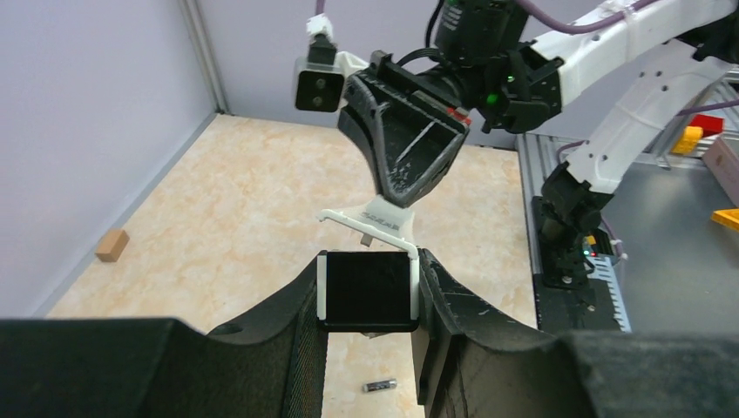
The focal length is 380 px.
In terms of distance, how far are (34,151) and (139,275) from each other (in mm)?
224

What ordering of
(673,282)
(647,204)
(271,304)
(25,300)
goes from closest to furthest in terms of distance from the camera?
(271,304) → (25,300) → (673,282) → (647,204)

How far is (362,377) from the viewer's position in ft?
1.610

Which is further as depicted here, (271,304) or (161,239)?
(161,239)

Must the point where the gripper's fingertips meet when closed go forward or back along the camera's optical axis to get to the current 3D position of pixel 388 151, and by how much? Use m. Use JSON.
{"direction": "forward", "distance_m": 0.112}

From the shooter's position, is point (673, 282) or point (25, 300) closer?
point (25, 300)

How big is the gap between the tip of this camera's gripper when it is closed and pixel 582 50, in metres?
0.328

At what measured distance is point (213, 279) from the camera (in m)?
0.587

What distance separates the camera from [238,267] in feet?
1.980

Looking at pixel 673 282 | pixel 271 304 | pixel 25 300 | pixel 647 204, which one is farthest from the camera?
pixel 647 204

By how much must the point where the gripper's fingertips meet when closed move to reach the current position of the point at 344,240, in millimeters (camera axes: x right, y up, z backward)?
(-53, -35, -496)

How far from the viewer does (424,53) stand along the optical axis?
0.337m

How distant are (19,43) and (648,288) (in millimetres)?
957

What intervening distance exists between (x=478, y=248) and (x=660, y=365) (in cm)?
62.8

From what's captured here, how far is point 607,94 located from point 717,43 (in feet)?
1.313

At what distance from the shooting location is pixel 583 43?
1.163ft

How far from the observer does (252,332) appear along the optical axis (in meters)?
0.069

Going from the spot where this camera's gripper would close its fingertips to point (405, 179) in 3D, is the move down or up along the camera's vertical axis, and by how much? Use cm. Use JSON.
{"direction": "up", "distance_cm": 3.9}

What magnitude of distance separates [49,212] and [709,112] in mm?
1315

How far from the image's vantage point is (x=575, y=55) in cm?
35.1

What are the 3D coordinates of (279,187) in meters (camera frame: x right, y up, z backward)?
(-0.187, 0.042, -0.732)

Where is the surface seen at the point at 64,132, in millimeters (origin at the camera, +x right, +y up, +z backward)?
(-466, 114, -556)

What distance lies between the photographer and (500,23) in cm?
29.4

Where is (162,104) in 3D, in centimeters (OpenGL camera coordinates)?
(-43.3, 21.2, -75.9)

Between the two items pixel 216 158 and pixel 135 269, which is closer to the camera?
pixel 135 269

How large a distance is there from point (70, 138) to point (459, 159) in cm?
68.5

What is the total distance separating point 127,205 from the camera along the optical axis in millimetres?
690
